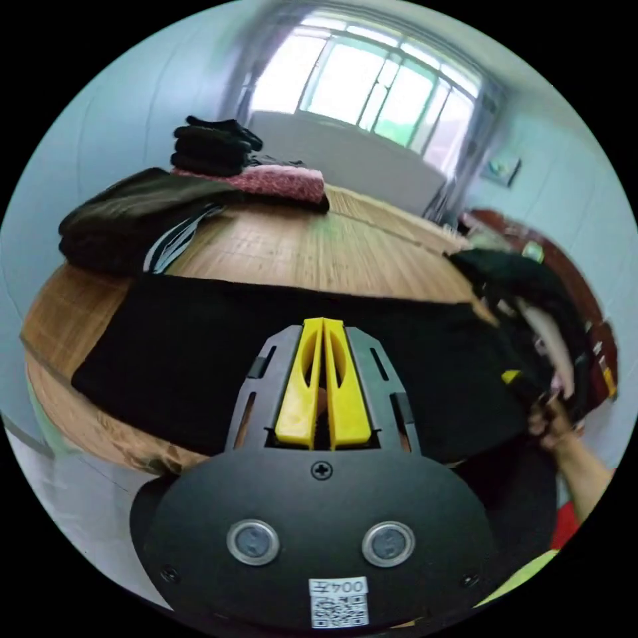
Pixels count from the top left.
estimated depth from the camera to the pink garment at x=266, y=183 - 57.1 cm.
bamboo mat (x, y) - x=319, y=246
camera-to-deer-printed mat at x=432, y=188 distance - Not in the image.
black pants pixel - x=199, y=353
